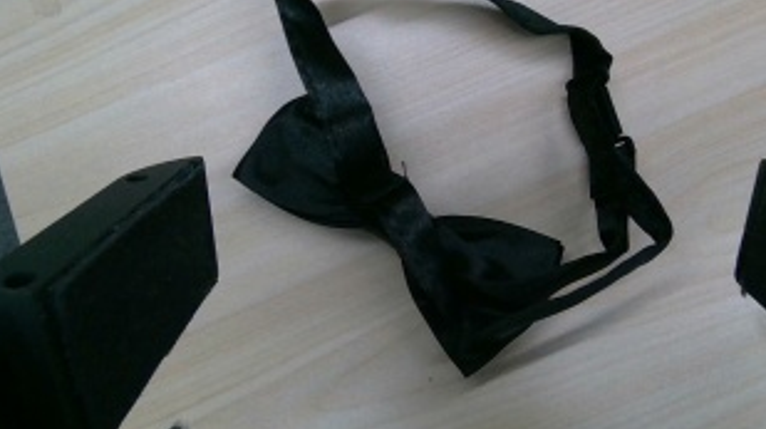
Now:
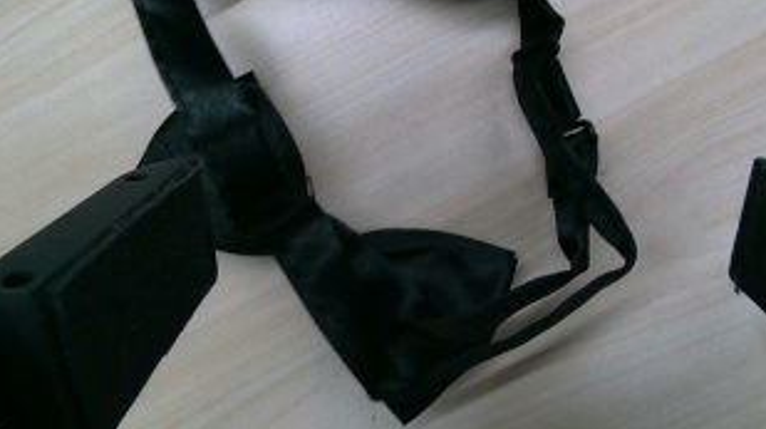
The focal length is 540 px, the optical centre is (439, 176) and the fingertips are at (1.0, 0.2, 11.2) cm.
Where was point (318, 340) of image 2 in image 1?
[393, 306]
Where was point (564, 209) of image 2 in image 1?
[604, 207]
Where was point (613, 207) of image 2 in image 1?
[654, 197]
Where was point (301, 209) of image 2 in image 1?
[398, 186]
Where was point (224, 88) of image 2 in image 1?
[347, 82]
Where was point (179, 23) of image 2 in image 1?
[312, 30]
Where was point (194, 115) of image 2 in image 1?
[324, 101]
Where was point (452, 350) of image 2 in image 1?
[513, 312]
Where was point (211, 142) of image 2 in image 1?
[335, 123]
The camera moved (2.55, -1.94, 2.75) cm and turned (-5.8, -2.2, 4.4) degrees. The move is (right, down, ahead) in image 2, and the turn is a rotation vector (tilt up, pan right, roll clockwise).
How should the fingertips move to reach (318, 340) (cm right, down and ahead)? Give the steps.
Match in image 1: (393, 306)
Lens distortion: small
With the camera's turn undone = (393, 306) rotated by (5.8, 2.2, -4.4) degrees = (422, 251)
Shift in x = 422 - 318 = 104 px
Pixels from centre = 422 - 439 = -17 px
Depth = (focal length · move right - pixels from centre · move ahead) / shift = (540 · 2.55 - (-17) · 2.75) / 104 = (1377 - (-46.75)) / 104 = 1423.75 / 104 = 13.7 cm
Right of the camera = (x - centre x) · depth / focal length = (318 - 439) · 13.7 / 540 = -3.1 cm
Down from the camera = (y - centre y) · depth / focal length = (340 - 176) · 13.7 / 540 = 4.2 cm
Offset = (right, down, depth) - fingertips = (-3.1, 4.2, 13.7) - (1.0, 0.2, 11.2) = (-4.1, 4.0, 2.5) cm
Is that point where the fingertips would close? no
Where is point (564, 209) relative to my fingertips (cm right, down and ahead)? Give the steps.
Match in image 1: (604, 207)
Lens distortion: small
With the camera's turn undone = (604, 207) rotated by (5.8, 2.2, -4.4) degrees = (627, 139)
Shift in y = 139 - 209 = -70 px
Pixels from centre = 139 - 176 = -37 px
Depth = (focal length · move down - pixels from centre · move ahead) / shift = (540 · (-1.94) - (-37) · 2.75) / (-70) = (-1047.6 - (-101.75)) / (-70) = -945.85 / (-70) = 13.5 cm
Right of the camera = (x - centre x) · depth / focal length = (564 - 439) · 13.5 / 540 = 3.1 cm
Down from the camera = (y - centre y) · depth / focal length = (209 - 176) · 13.5 / 540 = 0.8 cm
Offset = (right, down, depth) - fingertips = (3.1, 0.8, 13.5) - (1.0, 0.2, 11.2) = (2.1, 0.6, 2.3) cm
Is that point where the fingertips would close? no
